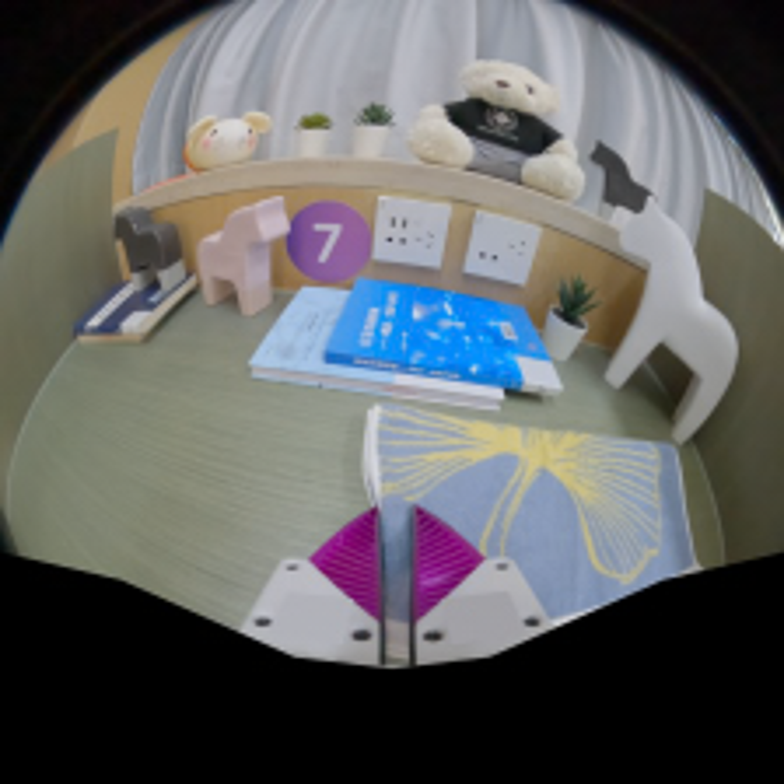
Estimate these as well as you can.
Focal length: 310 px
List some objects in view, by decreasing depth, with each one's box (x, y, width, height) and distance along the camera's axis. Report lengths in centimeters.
- purple round sign: [287, 203, 84, 81], 36.3 cm
- white wall socket: [466, 210, 76, 74], 34.1 cm
- white wall socket: [374, 196, 78, 74], 34.1 cm
- small potted plant: [542, 276, 56, 84], 33.6 cm
- bright blue book: [326, 280, 238, 116], 31.8 cm
- pink animal figurine: [196, 196, 94, 119], 30.9 cm
- light blue book: [248, 287, 256, 123], 29.8 cm
- blue yellow patterned cloth: [368, 406, 332, 217], 18.9 cm

